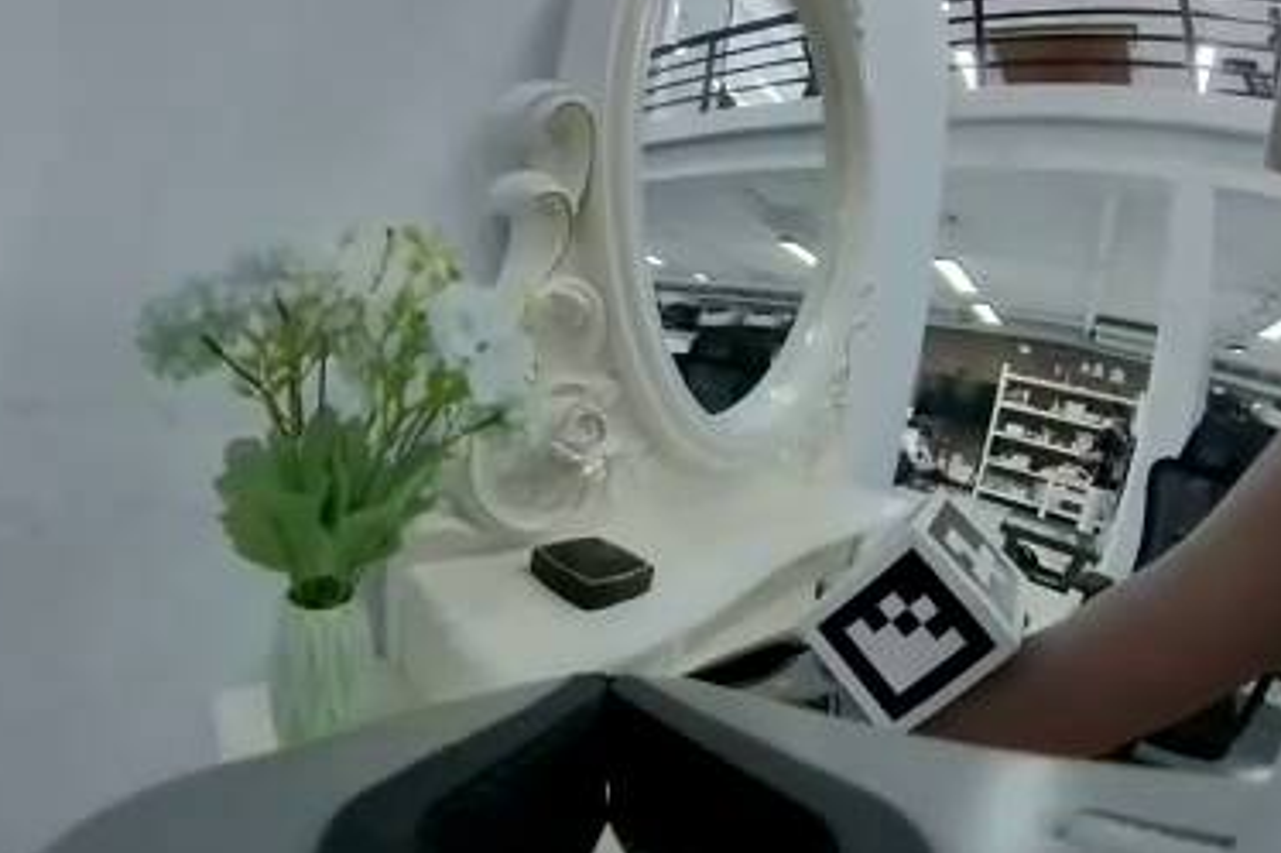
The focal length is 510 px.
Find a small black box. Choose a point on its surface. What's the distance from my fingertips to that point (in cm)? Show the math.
Where the fingertips would meet: pixel (644, 664), depth ≈ 11.0 cm
Small black box: pixel (587, 573), depth ≈ 33.0 cm
Ahead = object depth − fingertip depth = 33.0 − 11.0 = 22.0 cm
Right of the fingertips ≈ -2.2 cm
Down from the fingertips ≈ 4.2 cm
Straight-line distance = √(ahead² + right² + down²) = √(22.0² + (-2.2)² + 4.2²) = 22.5 cm
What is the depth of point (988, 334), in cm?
460.2
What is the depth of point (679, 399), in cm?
47.6
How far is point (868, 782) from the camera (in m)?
0.063
